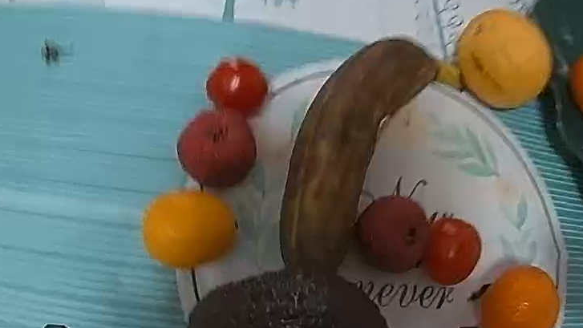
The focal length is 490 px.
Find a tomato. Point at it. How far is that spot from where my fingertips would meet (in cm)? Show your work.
Where the fingertips would meet: pixel (255, 327), depth ≈ 13.1 cm
Tomato: pixel (237, 87), depth ≈ 21.5 cm
Forward = object depth − fingertip depth = 21.5 − 13.1 = 8.4 cm
Right of the fingertips ≈ -0.8 cm
Down from the fingertips ≈ -8.5 cm
Total distance = √(forward² + right² + down²) = √(8.4² + (-0.8)² + (-8.5)²) = 12.0 cm
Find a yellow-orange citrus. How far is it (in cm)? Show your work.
Pixel: (188, 226)
Edge pixels: (143, 238), (236, 218)
Span in the image = √((236 − 143)² + (238 − 218)²) = 95 px
Real span ≈ 3.7 cm
Depth = focal length × real span / span in the image = 490 × 3.7 / 95 = 19.1 cm
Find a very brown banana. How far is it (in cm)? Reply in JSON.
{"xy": [335, 156], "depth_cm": 19.9}
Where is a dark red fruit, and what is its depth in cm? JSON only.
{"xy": [392, 231], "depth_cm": 19.6}
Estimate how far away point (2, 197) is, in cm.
20.4
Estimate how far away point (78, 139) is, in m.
0.219
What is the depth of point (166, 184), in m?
0.218
